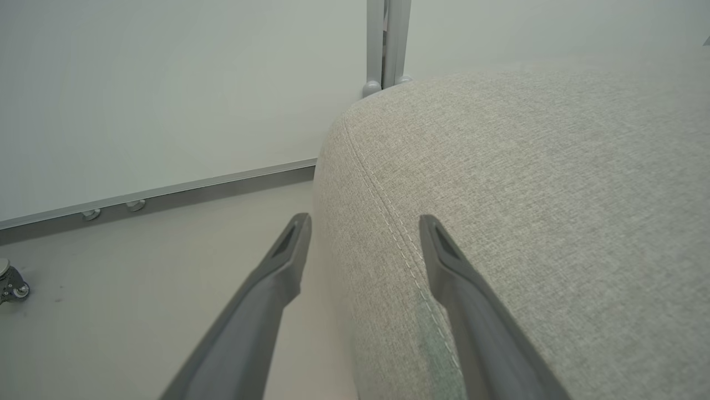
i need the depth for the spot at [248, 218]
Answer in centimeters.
60.5 cm
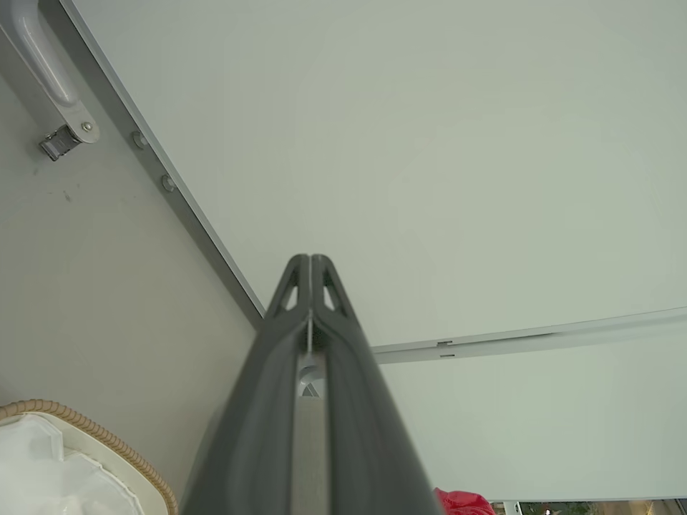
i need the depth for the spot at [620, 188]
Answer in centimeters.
61.5 cm
